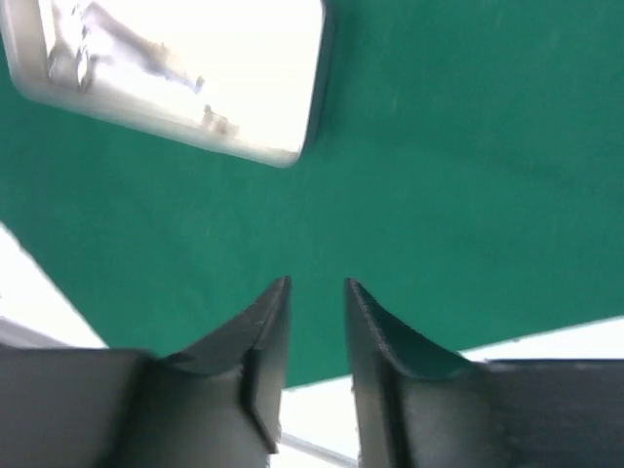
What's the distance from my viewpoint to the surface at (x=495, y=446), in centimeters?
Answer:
About 3.0 cm from the camera.
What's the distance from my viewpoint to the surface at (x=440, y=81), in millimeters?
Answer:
It's 209 mm away.
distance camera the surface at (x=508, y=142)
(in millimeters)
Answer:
The surface at (x=508, y=142) sits about 214 mm away.
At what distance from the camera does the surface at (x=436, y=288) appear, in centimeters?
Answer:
I'd estimate 26.9 cm.
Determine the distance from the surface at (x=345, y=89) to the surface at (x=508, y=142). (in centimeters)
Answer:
It's about 9.7 cm.
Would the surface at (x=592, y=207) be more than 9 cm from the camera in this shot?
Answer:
yep
